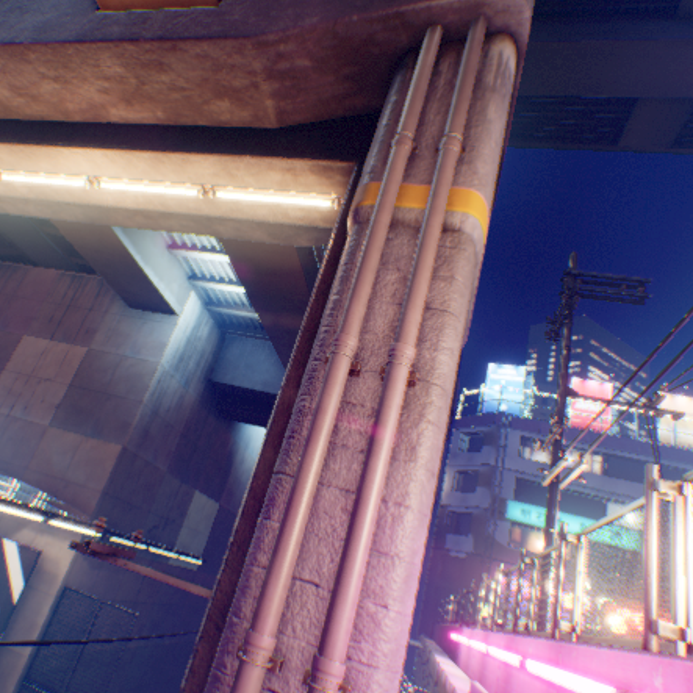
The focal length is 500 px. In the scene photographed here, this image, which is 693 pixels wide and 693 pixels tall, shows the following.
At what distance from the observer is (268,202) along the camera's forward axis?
859 centimetres

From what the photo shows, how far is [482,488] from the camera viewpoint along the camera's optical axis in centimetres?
3539

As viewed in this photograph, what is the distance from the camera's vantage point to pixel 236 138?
26.2 feet

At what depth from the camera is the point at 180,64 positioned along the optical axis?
7274 mm

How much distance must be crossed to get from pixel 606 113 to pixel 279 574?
98.9 feet

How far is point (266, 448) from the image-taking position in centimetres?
547

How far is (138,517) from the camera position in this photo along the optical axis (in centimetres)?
1667

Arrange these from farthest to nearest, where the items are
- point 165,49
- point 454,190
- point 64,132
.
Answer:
point 64,132 > point 165,49 > point 454,190

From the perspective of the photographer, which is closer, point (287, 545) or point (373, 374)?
point (287, 545)

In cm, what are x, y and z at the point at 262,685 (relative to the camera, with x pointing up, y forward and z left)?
(-260, 374, 66)

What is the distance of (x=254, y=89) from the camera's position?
7395mm

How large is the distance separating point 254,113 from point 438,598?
34.3m

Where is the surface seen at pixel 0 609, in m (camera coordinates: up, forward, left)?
(-7.06, 12.40, 9.27)

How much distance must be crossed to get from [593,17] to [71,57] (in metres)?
23.7

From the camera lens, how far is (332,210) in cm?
841

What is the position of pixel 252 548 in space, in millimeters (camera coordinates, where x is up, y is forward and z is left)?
(-1771, 4288, 835)

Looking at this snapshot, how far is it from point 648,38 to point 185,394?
77.8ft

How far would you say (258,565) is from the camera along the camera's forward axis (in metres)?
4.16

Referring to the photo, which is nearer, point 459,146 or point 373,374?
point 373,374

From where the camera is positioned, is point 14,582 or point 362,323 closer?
point 362,323

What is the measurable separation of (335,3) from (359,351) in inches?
196

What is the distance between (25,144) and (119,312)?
9.72 metres

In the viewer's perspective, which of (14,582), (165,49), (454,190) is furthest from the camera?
(14,582)
